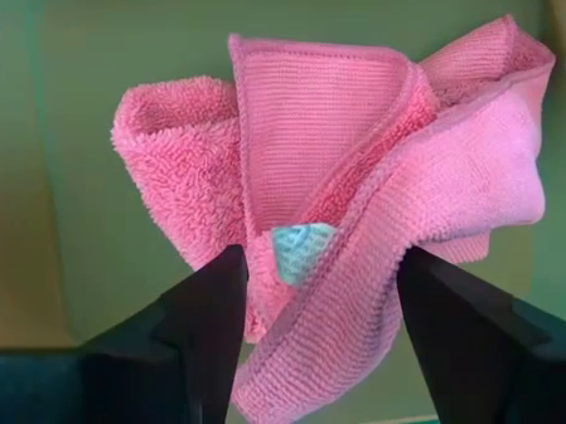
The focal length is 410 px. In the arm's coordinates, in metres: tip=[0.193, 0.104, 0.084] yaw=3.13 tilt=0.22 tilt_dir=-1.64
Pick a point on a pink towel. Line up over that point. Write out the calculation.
Pink towel: pixel (339, 171)
Going straight down, the gripper lands at: (325, 265)
Gap right in the picture ≈ 0.011 m
Gap up in the picture ≈ 0.021 m
Picture right, in the arm's axes = (cos(yaw), sin(yaw)) = (cos(3.13), sin(3.13)) = (-1.000, 0.012)
Picture up, in the arm's axes = (-sin(yaw), cos(yaw)) = (-0.012, -1.000)
Move = gap right * picture right + gap up * picture up = 0.011 * (-1.000, 0.012) + 0.021 * (-0.012, -1.000) = (-0.011, -0.021) m
New position = tip + move = (0.193, 0.104) + (-0.011, -0.021) = (0.182, 0.083) m
Distance to move = sqrt((-0.011)^2 + (-0.021)^2) = 0.024 m
Already lined up (within 0.02 m)? 0.024 >= 0.02, so no
